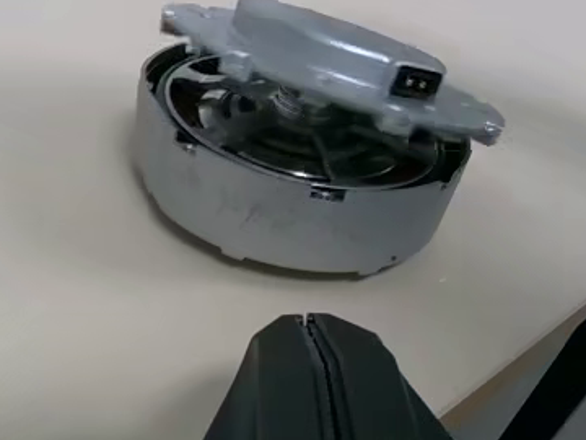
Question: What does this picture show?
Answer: A dark gripper points toward a round, open-topped mechanical assembly with a tilted grey cover on it, sitting on a pale tabletop.

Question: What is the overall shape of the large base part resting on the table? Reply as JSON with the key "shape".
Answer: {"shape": "short cylinder"}

Question: Estimate the distance that separates the lid at <324, 61> and the spot at <311, 414>. (Unit: inches) Format: JSON
Answer: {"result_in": 4.2}

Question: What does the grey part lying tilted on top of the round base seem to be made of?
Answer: Grey metal

Question: What distance is there between the motor housing at <285, 207> and the spoked rotor at <301, 134> (inches)? Format: JSON
Answer: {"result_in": 0.8}

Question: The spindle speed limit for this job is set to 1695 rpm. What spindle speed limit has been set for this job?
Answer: The spindle speed limit is 1695 rpm.

